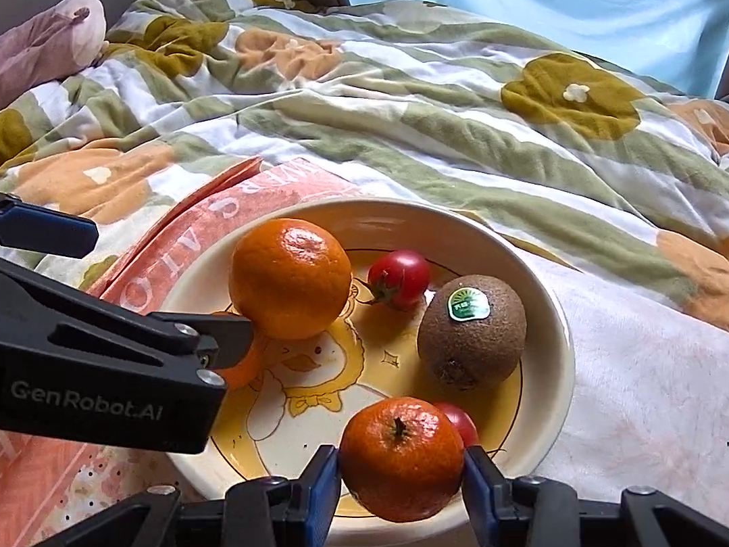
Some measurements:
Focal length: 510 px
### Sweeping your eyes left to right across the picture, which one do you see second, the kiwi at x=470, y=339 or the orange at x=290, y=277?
the kiwi

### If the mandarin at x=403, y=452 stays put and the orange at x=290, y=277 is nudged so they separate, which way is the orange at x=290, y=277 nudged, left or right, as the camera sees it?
left

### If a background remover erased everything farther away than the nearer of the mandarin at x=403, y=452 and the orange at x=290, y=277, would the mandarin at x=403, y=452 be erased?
no

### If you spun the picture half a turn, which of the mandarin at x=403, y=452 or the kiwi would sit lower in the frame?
the kiwi

